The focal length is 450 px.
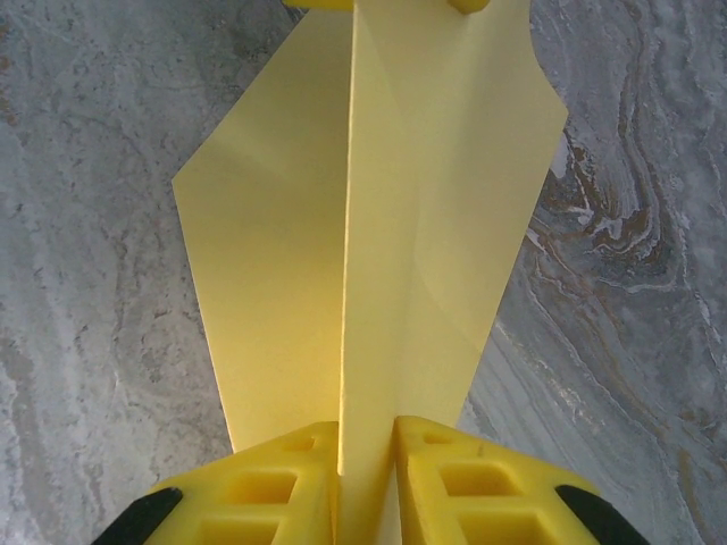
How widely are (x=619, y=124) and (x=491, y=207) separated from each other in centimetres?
8.0

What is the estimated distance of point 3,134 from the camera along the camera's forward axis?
116mm

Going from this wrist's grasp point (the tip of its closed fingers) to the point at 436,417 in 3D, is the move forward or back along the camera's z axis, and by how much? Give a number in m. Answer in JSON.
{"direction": "forward", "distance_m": 0.022}

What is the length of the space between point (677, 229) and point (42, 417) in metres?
0.200

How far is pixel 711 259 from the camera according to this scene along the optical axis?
0.515ft

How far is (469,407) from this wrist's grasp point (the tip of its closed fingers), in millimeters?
39

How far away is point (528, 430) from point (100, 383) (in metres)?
0.111

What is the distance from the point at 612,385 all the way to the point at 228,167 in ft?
0.428

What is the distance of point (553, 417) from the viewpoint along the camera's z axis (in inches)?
4.95

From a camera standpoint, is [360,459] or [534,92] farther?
[534,92]

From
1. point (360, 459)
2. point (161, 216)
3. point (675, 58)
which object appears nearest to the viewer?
point (360, 459)

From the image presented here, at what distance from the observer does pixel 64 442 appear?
0.099m

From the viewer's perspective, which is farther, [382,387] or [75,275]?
[75,275]

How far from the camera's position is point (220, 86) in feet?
0.441

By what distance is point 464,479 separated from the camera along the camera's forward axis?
2.83 inches

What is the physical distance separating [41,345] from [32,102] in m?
0.068

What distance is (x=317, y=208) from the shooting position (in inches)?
4.99

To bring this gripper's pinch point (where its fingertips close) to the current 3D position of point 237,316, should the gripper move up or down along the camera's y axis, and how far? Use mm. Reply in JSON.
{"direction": "up", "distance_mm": 24}

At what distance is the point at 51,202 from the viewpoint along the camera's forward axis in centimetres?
11.4

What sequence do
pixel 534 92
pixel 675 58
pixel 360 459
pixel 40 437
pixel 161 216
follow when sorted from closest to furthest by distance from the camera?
pixel 360 459, pixel 40 437, pixel 161 216, pixel 534 92, pixel 675 58

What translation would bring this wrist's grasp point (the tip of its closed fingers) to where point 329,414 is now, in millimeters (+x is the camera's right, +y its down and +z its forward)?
(-10, 1, 19)

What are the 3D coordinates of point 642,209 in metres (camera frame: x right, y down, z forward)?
(0.099, -0.023, 0.157)

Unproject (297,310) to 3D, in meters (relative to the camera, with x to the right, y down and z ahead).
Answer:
(-0.018, 0.010, 0.118)

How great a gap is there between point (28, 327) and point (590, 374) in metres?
0.151

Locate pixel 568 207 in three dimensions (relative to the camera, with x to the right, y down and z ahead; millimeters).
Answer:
(69, -22, 150)

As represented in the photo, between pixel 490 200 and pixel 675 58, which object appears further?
pixel 675 58

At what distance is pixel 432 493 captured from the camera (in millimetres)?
63
